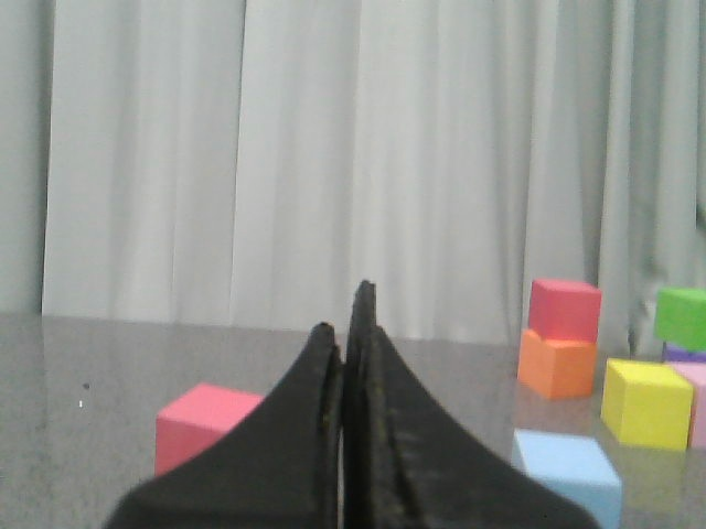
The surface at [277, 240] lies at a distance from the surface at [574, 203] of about 43 centimeters.
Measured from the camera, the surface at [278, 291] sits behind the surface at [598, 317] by 20 centimeters.
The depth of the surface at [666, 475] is 47 centimeters.
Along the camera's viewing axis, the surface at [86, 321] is 82 centimeters out.
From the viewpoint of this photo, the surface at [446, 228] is 80 centimeters away.
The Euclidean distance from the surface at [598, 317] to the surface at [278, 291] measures 44 centimeters.
